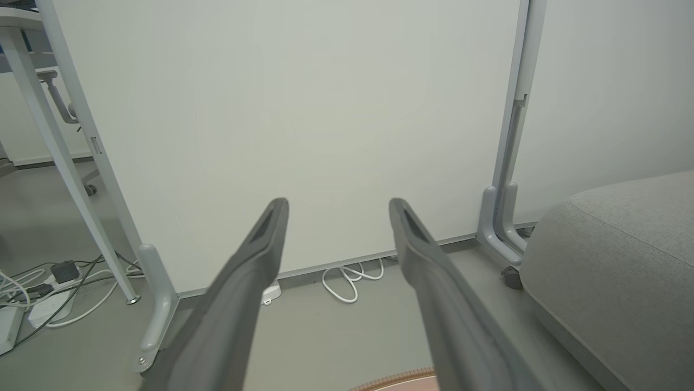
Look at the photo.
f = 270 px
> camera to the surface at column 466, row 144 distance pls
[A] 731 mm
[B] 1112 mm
[A] 731 mm
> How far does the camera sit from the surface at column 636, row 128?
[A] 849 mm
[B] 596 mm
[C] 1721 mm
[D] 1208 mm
[A] 849 mm
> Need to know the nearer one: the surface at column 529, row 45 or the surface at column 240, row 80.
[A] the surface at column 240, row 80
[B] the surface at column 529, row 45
[A] the surface at column 240, row 80
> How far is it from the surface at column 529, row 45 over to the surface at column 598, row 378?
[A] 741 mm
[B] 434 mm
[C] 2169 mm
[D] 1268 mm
[A] 741 mm
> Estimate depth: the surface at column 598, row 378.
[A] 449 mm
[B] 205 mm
[A] 449 mm
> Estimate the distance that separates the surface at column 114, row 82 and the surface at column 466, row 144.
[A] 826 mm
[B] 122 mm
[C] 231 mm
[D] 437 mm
[A] 826 mm
